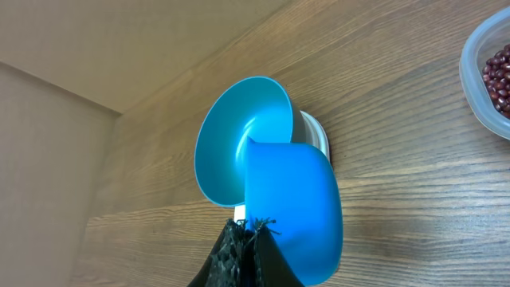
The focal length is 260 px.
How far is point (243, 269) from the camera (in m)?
0.068
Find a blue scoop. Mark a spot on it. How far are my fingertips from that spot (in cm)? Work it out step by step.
Where the fingertips would meet: at (252, 237), depth ≈ 9.5 cm
Blue scoop: at (291, 191), depth ≈ 10.6 cm
Ahead = object depth - fingertip depth = 10.6 - 9.5 = 1.1 cm
Right of the fingertips ≈ 1.6 cm
Down from the fingertips ≈ -1.5 cm
Total distance = √(ahead² + right² + down²) = √(1.1² + 1.6² + (-1.5)²) = 2.5 cm
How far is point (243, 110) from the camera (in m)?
0.387
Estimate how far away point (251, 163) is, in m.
0.118
